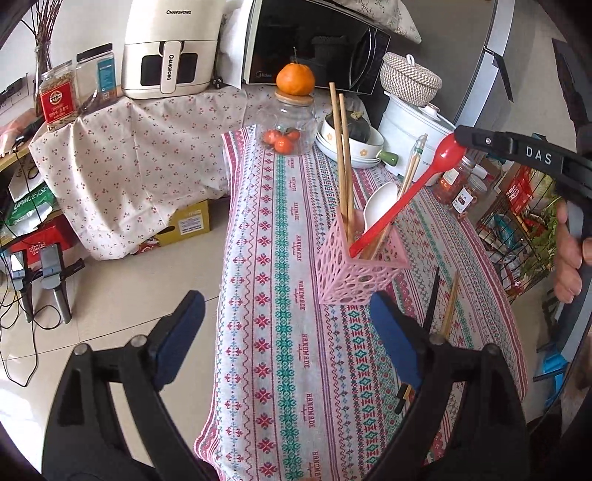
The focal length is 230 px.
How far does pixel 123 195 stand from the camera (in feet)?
1.478

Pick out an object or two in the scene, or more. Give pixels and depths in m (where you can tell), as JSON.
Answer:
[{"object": "white spoon", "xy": [377, 207], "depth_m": 0.228}, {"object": "white pot", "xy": [414, 126], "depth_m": 0.413}, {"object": "red spoon", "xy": [403, 196]}, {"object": "air fryer", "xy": [170, 48]}, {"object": "patterned tablecloth", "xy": [289, 333], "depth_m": 0.238}, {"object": "glass jar", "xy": [289, 126]}]

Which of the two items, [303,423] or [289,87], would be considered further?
[289,87]

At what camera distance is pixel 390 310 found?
0.091m

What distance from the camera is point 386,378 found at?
21.3 centimetres

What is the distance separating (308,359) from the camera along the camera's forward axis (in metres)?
0.220

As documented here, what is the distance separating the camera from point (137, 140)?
41.5 centimetres

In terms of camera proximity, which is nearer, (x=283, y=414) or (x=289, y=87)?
(x=283, y=414)

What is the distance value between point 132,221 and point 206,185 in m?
0.241

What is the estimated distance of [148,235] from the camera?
493 mm

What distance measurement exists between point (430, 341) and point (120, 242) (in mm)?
620

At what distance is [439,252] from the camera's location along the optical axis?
1.232ft

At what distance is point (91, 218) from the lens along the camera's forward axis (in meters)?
0.414

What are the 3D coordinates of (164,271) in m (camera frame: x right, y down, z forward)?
(-0.346, 0.110, 0.575)

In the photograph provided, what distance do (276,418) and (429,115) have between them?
2.139 ft

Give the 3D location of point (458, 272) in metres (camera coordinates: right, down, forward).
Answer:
(0.340, 0.079, 0.348)

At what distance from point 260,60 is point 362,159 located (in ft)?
1.047

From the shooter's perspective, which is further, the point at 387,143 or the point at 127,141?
the point at 387,143
